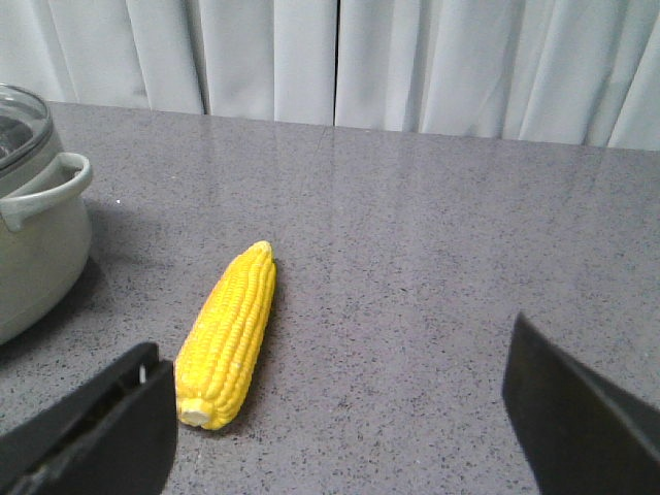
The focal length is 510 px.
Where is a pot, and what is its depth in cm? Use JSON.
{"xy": [44, 222], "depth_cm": 36.2}
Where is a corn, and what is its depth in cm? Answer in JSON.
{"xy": [213, 365], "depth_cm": 31.8}
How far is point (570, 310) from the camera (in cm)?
43.8
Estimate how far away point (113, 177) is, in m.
0.61
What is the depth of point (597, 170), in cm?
66.1
